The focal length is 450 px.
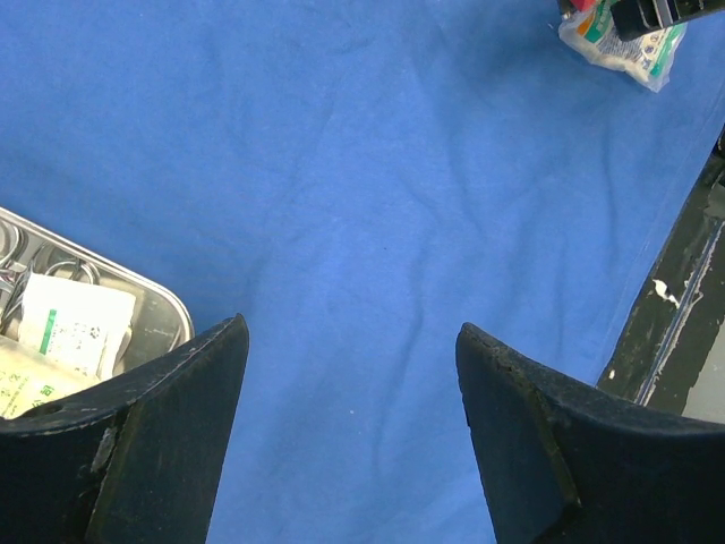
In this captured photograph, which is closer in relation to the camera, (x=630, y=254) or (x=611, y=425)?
(x=611, y=425)

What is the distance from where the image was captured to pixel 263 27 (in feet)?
0.880

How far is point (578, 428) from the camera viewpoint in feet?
0.222

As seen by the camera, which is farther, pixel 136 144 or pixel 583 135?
pixel 583 135

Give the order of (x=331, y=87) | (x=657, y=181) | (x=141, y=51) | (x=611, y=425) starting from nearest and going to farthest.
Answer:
(x=611, y=425), (x=141, y=51), (x=331, y=87), (x=657, y=181)

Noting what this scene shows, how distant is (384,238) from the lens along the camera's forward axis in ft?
0.996

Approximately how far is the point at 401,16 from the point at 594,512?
0.307 m

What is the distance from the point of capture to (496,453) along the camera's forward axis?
105 mm

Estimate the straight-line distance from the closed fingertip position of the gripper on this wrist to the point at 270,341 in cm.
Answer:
15.1

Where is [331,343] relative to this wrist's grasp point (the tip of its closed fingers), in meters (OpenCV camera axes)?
(-0.014, 0.028, 0.151)

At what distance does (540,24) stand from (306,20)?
0.175 meters

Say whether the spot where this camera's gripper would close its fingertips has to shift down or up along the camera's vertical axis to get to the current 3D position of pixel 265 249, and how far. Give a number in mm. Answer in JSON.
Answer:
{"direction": "up", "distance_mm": 35}

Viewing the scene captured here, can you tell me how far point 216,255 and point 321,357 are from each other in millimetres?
95

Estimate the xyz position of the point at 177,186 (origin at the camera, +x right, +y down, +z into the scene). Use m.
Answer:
(-0.106, -0.053, 0.264)

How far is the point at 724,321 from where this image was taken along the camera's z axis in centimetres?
41.8

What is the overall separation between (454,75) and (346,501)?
30.9 centimetres

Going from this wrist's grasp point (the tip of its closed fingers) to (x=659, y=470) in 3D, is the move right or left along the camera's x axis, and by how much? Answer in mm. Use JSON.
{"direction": "right", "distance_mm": 36}

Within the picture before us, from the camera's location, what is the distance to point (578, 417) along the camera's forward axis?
0.070 meters

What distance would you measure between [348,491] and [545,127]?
30.4 cm

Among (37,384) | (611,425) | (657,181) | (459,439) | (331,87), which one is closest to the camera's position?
(611,425)

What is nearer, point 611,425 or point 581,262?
point 611,425

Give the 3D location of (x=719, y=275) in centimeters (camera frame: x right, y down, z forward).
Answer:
(34.2, 0.1, 40.9)

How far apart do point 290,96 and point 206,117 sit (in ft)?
0.174

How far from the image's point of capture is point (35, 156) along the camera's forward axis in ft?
0.794

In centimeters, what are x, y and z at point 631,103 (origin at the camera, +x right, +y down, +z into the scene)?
(22.3, -13.8, 35.3)

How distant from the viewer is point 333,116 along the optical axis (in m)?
0.286

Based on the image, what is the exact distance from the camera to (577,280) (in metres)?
0.355
